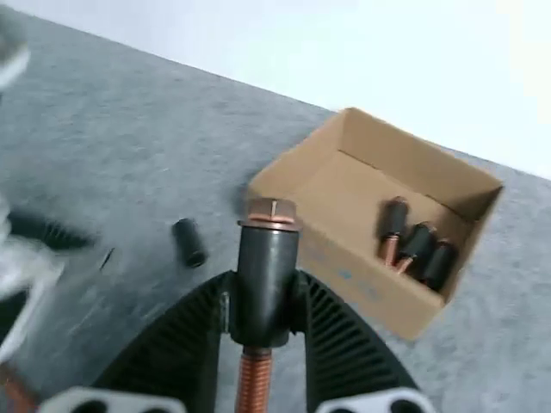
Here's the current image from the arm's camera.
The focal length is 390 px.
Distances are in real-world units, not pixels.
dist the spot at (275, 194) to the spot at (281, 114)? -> 15.6cm
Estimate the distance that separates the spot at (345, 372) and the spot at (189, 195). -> 27.2cm
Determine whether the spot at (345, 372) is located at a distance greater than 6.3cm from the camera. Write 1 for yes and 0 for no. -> 1
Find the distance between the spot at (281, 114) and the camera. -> 44.6cm
